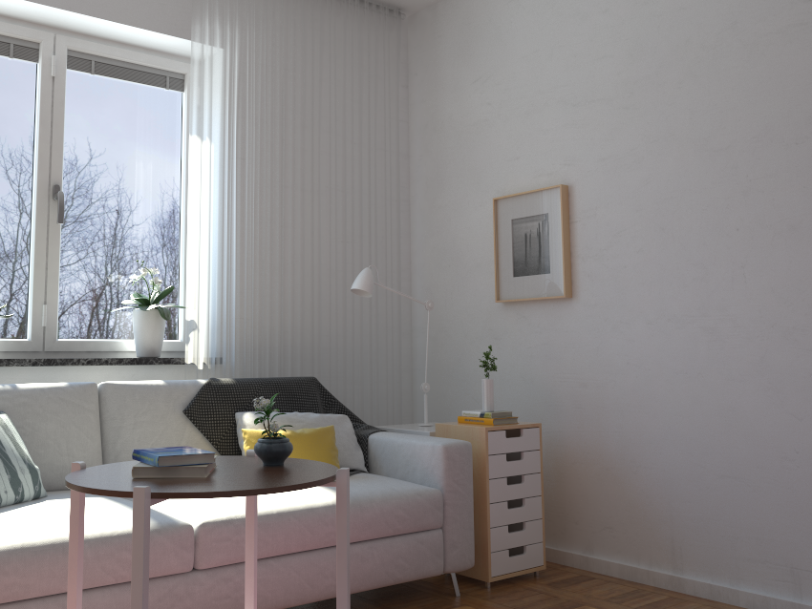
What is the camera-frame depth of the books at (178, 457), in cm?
193.6
